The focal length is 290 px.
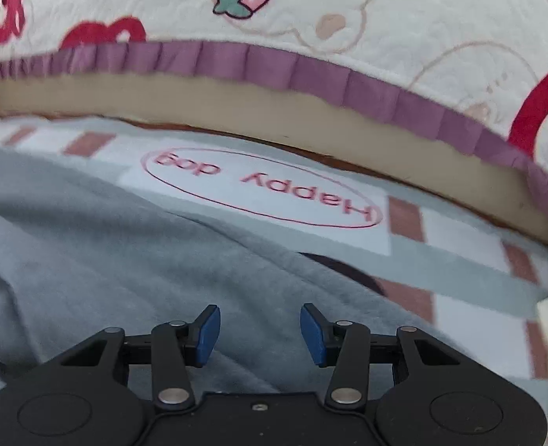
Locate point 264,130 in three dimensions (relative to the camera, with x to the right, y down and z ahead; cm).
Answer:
(-1.2, -12.0, 35.3)

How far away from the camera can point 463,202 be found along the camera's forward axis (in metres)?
0.334

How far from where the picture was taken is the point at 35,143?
33.4 centimetres

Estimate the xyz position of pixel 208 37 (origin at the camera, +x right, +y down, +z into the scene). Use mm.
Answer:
(-74, -223, 278)

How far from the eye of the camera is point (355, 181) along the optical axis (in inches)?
13.12

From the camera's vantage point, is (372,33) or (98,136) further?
(98,136)

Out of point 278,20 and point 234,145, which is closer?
point 278,20

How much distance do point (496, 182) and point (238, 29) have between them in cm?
37.9

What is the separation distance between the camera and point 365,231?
0.275m

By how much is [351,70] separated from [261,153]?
15.1 cm

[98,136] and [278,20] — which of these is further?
[98,136]

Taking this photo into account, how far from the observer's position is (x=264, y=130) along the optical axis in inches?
13.90

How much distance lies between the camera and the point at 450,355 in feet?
0.213

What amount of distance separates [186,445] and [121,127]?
436 mm

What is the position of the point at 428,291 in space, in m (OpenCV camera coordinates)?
(0.144, 0.062, 0.229)

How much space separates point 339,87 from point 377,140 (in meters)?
0.080

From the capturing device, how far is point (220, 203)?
0.280m

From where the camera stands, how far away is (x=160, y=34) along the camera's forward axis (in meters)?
0.281

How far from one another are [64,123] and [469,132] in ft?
2.001

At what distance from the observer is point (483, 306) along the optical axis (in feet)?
0.724

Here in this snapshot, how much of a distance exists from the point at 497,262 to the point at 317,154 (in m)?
0.275
